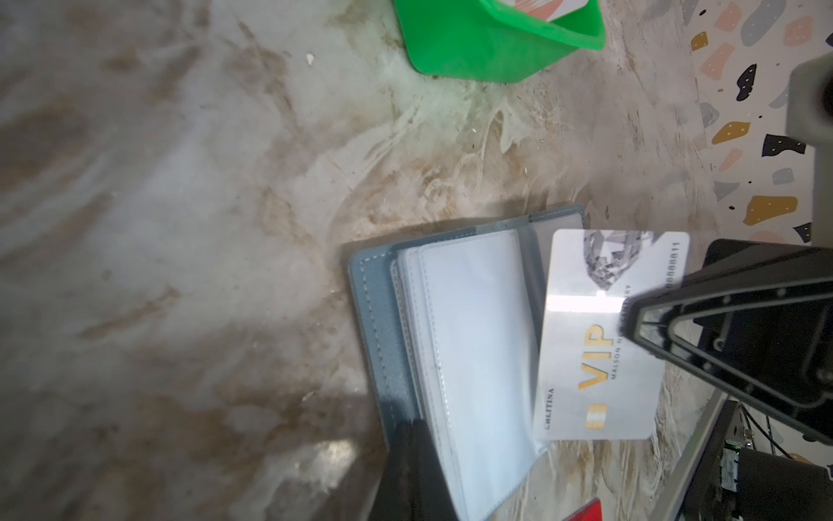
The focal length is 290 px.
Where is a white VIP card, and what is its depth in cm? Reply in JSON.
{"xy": [600, 377], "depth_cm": 11.6}
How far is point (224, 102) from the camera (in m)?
0.08
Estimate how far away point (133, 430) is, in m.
0.06
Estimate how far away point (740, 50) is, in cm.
43.4
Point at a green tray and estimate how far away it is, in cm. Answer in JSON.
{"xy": [481, 40], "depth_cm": 10.4}
